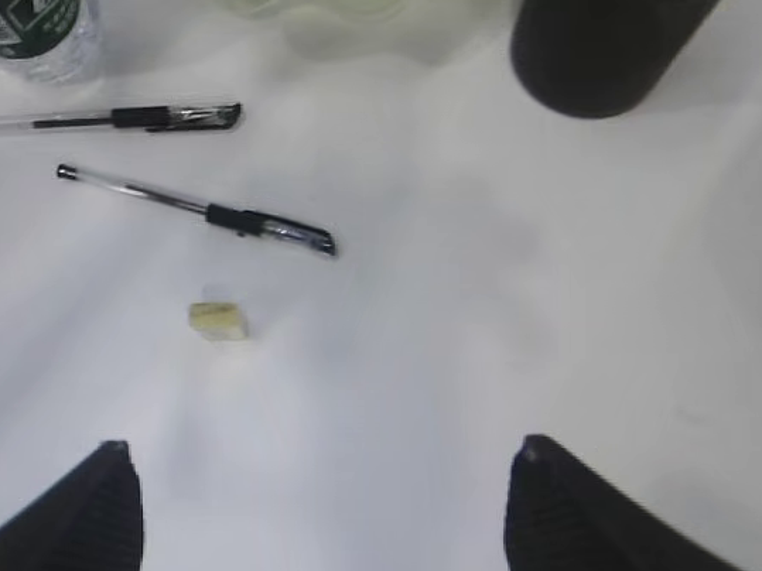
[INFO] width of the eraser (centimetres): 2.6
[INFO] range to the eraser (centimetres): 31.9
